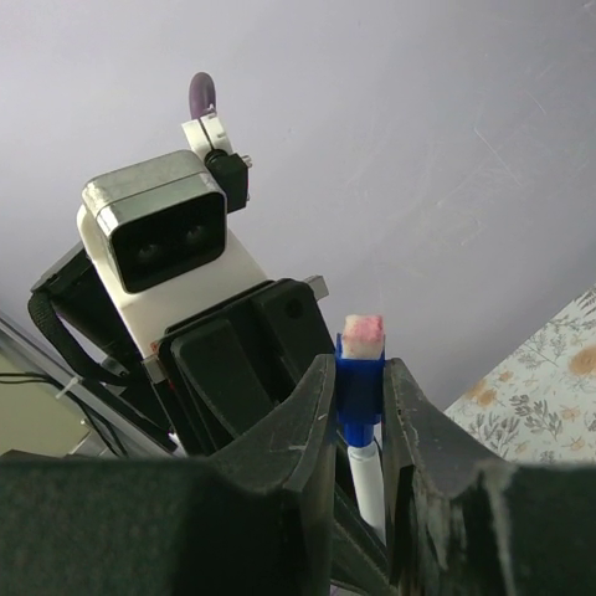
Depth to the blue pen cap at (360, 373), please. Roughly 13.3cm.
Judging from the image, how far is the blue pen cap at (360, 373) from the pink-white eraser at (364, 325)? Roughly 1.2cm.
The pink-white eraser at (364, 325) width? Roughly 1.0cm.
